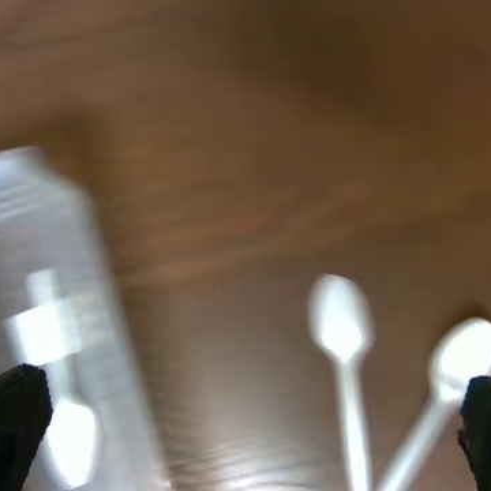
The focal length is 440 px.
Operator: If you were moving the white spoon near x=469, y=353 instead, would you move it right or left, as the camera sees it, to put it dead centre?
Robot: Left.
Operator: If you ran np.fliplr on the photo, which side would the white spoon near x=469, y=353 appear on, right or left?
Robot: Left.
